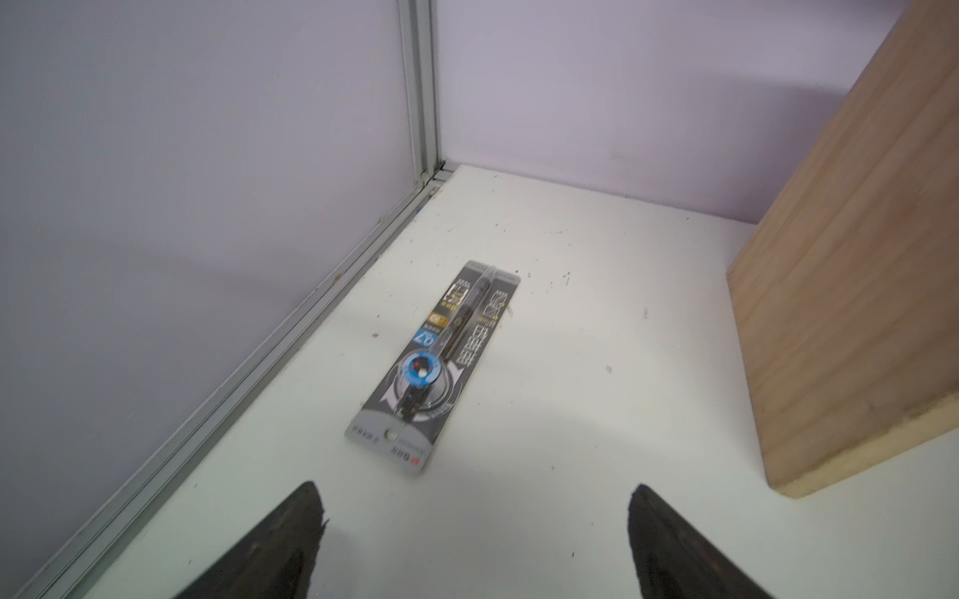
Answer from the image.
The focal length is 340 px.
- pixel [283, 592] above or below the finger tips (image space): below
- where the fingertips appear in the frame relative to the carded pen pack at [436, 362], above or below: below
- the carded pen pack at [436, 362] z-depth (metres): 0.233
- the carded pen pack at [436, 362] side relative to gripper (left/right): left
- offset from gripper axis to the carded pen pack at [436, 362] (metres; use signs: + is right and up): (-0.027, -0.050)
